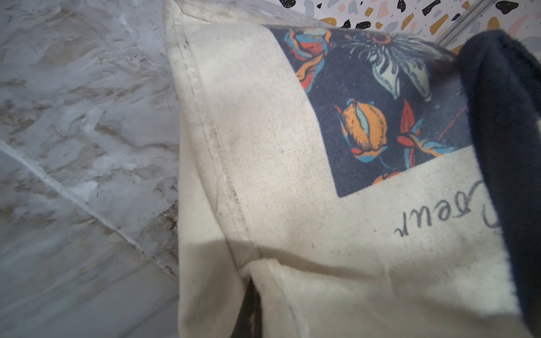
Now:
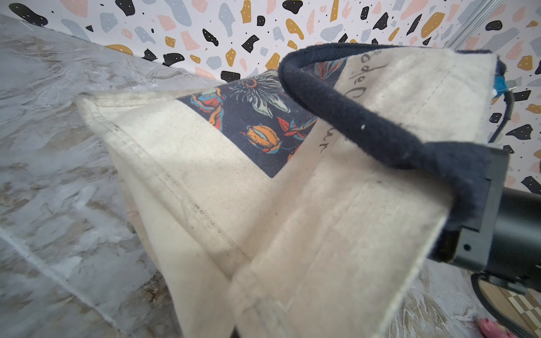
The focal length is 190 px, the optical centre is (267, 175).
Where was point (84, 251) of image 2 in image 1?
[100, 176]
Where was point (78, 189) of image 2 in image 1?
[83, 112]
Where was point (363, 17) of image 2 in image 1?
out of view
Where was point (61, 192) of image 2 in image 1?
[66, 114]
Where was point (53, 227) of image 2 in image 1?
[64, 150]
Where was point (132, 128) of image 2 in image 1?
moved
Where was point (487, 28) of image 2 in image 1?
out of view
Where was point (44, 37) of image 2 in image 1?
out of view
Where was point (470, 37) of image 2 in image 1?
out of view
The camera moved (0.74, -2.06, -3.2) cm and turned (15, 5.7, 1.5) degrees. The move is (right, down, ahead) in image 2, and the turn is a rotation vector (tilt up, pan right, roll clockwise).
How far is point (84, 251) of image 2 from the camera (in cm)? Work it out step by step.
In image 1: (100, 176)
Lens distortion: small
Without the rotation = (100, 176) rotated by (-15, -5.7, -1.5) degrees = (55, 235)
Disparity in x = 55 − 84 = -29 px
Pixels from centre = 55 − 267 = -212 px
Depth = (focal length × move right − pixels from centre × move ahead) ÷ disparity = (190 × 0.74 − (-212) × (-3.2)) ÷ (-29) = (140.6 − 678.4) ÷ (-29) = -537.8 ÷ (-29) = 18.5 cm
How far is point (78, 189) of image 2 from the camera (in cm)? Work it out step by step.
In image 1: (83, 112)
Lens distortion: small
Without the rotation = (83, 112) rotated by (-15, -5.7, -1.5) degrees = (52, 165)
Disparity in x = 52 − 78 = -26 px
Pixels from centre = 52 − 267 = -215 px
Depth = (focal length × move right − pixels from centre × move ahead) ÷ disparity = (190 × 0.74 − (-215) × (-3.2)) ÷ (-26) = (140.6 − 688) ÷ (-26) = -547.4 ÷ (-26) = 21.1 cm
